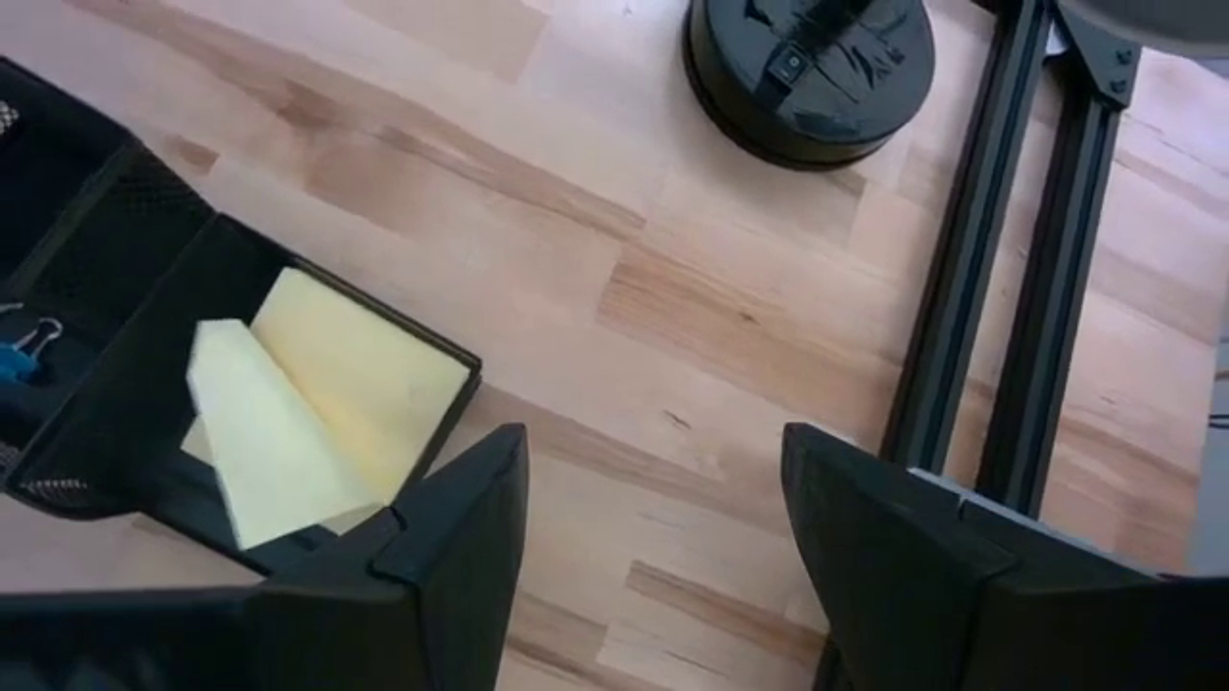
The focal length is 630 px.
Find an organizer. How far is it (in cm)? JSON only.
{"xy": [125, 262], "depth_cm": 18.1}
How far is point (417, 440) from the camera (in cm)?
23.3
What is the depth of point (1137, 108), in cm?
37.7
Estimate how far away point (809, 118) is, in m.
0.292
